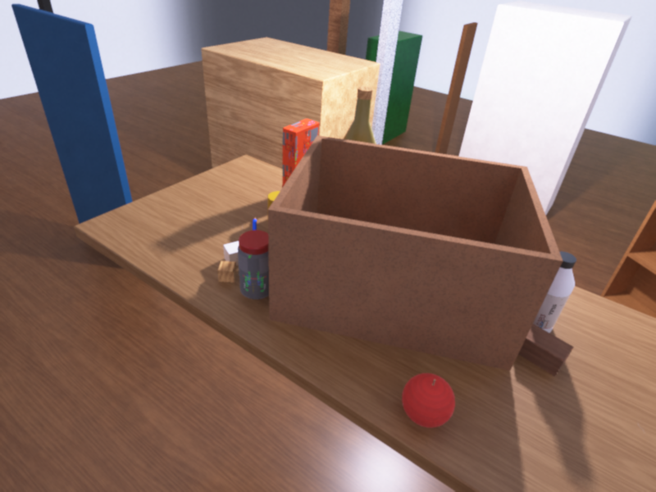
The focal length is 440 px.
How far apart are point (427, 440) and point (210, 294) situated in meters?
0.437

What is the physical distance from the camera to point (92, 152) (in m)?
1.939

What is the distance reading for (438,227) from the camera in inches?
35.56

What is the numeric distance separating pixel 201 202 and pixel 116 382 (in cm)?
100.9

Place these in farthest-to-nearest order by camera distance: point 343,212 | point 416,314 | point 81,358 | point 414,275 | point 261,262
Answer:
1. point 81,358
2. point 343,212
3. point 261,262
4. point 416,314
5. point 414,275

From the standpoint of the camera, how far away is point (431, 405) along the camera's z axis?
1.854ft

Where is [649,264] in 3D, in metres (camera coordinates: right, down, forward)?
(1.499, 0.086, 2.030)

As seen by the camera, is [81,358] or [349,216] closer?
[349,216]

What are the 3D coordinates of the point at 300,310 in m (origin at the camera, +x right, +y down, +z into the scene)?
(-0.045, 0.106, 0.718)

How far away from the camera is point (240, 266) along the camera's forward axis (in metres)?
0.749

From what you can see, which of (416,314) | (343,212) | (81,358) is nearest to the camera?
(416,314)

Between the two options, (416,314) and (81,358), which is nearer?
(416,314)

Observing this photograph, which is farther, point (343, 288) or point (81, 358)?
point (81, 358)

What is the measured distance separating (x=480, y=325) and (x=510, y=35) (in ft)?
7.622

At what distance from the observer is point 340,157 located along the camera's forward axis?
2.832 ft

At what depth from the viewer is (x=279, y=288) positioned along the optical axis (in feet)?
2.297

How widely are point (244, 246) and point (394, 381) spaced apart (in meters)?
0.320

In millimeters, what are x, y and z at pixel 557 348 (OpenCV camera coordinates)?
(361, 161, 686)

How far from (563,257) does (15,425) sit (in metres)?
1.759

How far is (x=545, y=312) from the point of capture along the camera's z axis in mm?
733

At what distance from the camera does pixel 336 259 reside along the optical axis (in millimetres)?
643

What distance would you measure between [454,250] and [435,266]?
3.8 centimetres

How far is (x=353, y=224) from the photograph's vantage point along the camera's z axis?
1.977 ft
